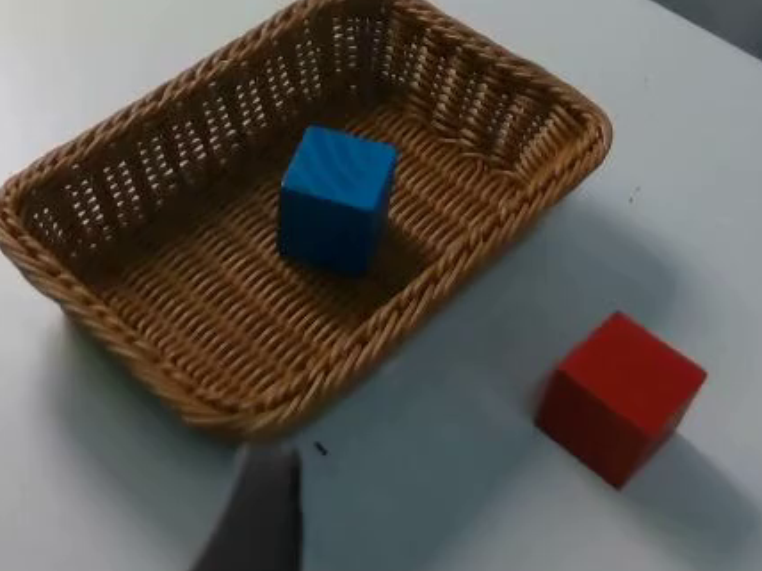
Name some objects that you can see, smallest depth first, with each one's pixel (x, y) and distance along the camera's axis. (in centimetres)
red cube: [620, 394]; 48.0 cm
blue cube: [335, 187]; 54.1 cm

